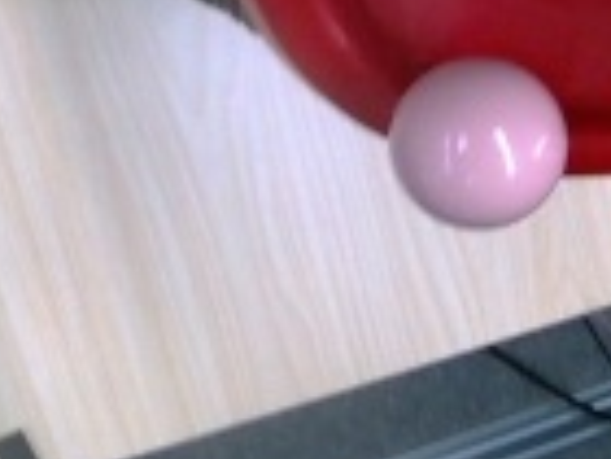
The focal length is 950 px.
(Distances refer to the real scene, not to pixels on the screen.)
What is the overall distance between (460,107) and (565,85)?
37mm

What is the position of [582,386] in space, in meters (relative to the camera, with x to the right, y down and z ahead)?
(0.387, 0.218, 1.419)

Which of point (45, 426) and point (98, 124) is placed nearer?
point (98, 124)

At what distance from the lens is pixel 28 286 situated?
0.519 meters

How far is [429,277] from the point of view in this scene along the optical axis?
57.7 centimetres

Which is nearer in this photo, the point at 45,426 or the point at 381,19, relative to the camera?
the point at 381,19

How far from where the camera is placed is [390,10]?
0.631ft

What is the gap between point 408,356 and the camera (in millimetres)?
593

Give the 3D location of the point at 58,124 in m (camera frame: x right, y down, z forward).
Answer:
(-0.131, -0.055, 0.491)

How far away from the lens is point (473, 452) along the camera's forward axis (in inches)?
56.16

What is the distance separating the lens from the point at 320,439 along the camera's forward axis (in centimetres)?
136.6

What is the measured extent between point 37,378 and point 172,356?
0.078m

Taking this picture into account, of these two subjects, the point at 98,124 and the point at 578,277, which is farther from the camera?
the point at 578,277

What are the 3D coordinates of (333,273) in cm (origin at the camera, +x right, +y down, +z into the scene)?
(1.5, 2.4, 56.1)

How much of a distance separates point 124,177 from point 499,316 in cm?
24.6

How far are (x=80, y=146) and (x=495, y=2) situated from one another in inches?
13.63

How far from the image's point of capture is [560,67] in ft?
0.630

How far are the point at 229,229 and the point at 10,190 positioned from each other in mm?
122

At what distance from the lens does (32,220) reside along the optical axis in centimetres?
50.6

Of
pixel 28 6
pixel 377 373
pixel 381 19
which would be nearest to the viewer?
pixel 381 19

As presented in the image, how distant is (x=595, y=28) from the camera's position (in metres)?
0.190

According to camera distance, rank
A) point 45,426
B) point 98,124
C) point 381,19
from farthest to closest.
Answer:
point 45,426, point 98,124, point 381,19

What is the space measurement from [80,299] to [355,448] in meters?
0.914
